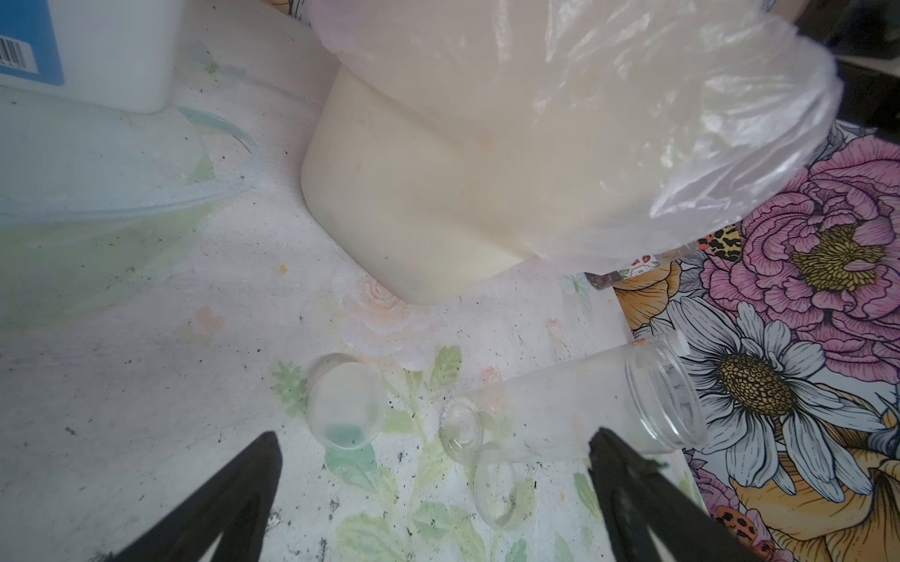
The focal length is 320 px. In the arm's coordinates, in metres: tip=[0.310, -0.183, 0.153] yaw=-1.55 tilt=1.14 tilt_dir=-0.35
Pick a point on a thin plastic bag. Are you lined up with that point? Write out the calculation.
Thin plastic bag: at (629, 118)
Where the gripper would land if lowered vertically: (293, 464)
Offset right in the image ≈ 0.033 m
Offset up in the image ≈ 0.098 m
Image right, in the arm's axes = (cos(yaw), sin(yaw)) = (cos(-1.55), sin(-1.55)) = (0.021, -1.000)
Image up, in the arm's axes = (-sin(yaw), cos(yaw)) = (1.000, 0.021)
Move = offset right · image right + offset up · image up = 0.033 · (0.021, -1.000) + 0.098 · (1.000, 0.021) = (0.099, -0.031) m
Target = tip + move = (0.310, -0.183) + (0.099, -0.031) = (0.409, -0.214) m
Length of the move = √(0.099² + (-0.031)²) = 0.104 m
Lined up (within 0.02 m)? 0.104 ≥ 0.02, so no
